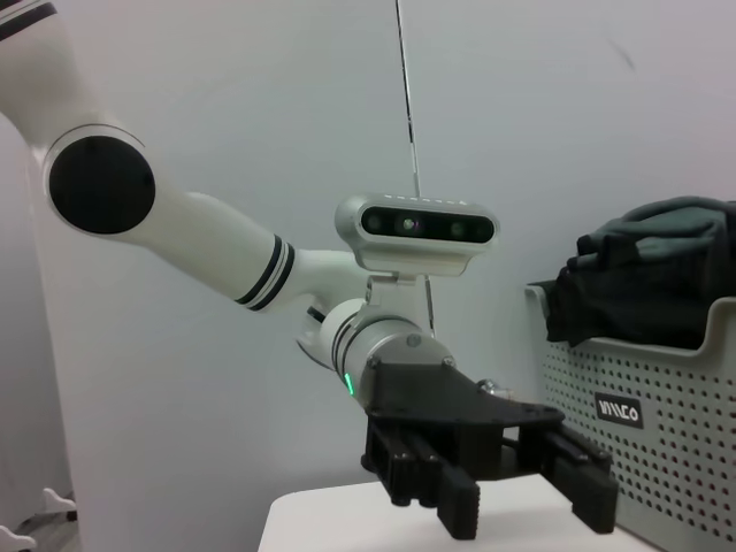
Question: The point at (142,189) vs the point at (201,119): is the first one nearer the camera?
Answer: yes

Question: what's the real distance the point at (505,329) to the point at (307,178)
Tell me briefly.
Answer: Best guess: 0.264 m.

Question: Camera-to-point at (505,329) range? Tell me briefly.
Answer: 0.745 m.

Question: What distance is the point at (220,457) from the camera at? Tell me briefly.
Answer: 0.740 m or so.

